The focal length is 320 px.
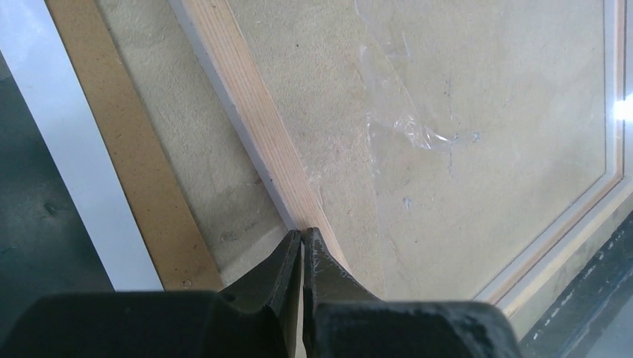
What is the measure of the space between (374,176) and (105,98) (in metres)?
0.133

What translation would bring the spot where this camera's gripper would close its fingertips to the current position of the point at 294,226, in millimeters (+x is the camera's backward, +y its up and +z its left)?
(-8, 4, 5)

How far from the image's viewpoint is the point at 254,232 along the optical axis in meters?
0.157

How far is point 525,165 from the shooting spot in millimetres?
256

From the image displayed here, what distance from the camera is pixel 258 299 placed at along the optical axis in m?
0.071

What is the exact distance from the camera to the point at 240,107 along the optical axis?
13.0 centimetres

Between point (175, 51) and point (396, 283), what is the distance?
0.603ft

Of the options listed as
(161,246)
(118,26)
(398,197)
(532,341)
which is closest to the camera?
(118,26)

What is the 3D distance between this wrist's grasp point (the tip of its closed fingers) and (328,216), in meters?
0.031

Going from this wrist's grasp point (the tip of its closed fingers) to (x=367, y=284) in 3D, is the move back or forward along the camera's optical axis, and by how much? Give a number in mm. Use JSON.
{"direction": "forward", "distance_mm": 53}

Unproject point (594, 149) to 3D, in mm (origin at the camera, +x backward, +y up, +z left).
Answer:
(-305, 31, -263)

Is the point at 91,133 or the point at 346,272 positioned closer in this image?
the point at 346,272

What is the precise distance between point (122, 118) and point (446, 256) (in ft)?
0.708

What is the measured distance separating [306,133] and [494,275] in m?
0.216

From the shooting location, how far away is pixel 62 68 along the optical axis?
0.353ft

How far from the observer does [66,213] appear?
11.7 centimetres

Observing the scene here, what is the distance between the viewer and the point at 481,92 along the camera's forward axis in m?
0.214

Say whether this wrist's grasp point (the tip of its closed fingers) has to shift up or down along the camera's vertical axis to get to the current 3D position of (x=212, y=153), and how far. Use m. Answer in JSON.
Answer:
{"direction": "up", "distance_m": 0.038}

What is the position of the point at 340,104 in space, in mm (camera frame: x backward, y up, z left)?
(-166, 40, -10)

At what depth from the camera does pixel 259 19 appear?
13.8 centimetres

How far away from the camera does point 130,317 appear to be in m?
0.031

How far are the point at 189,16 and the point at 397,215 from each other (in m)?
0.152

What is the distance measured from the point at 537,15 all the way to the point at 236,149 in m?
0.232

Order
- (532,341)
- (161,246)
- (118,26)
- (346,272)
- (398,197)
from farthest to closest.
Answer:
1. (532,341)
2. (398,197)
3. (161,246)
4. (118,26)
5. (346,272)

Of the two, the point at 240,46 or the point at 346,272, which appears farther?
the point at 240,46

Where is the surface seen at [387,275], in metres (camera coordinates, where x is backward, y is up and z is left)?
(-0.208, -0.061, -0.043)

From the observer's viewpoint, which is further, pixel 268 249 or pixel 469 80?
pixel 469 80
